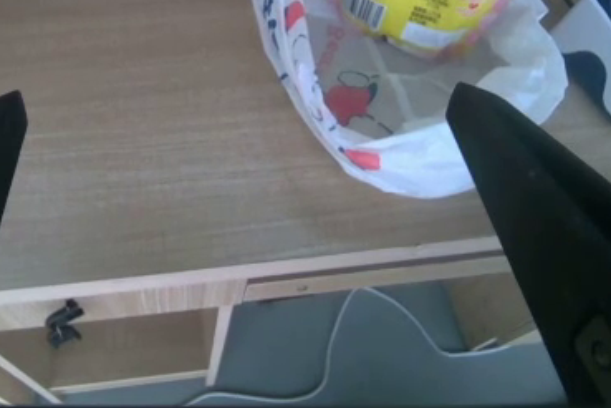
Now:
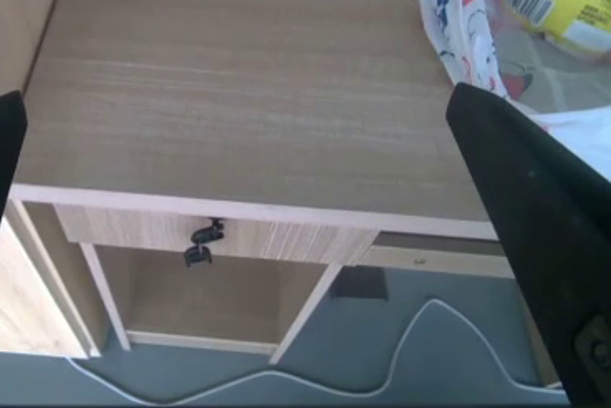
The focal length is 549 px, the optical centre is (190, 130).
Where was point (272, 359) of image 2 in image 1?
[207, 381]
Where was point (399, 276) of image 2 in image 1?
hidden
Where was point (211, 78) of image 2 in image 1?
[45, 143]
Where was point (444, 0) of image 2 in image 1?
[273, 24]
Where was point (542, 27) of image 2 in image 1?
[381, 31]
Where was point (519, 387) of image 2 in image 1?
[448, 356]
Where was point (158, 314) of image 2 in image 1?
[79, 366]
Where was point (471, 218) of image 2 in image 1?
[331, 252]
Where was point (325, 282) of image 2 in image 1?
[224, 317]
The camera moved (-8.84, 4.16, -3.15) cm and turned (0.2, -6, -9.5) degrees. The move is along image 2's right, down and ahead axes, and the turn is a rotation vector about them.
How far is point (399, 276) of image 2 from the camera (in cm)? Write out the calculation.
Match in image 1: hidden, so can't triangulate
Depth: about 111.5 cm
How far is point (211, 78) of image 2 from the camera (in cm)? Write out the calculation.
Match in image 1: (45, 143)
Lens distortion: small
Without the rotation = (45, 143) rotated by (-0.2, 6, 9.5) degrees = (104, 126)
Shift in x = 104 - 211 = -107 px
Pixels from centre = 104 - 190 = -86 px
Depth = (focal length * move right - pixels from centre * move ahead) / shift = (549 * (-8.84) - (-86) * (-3.15)) / (-107) = (-4853.16 - 270.9) / (-107) = -5124.06 / (-107) = 47.9 cm
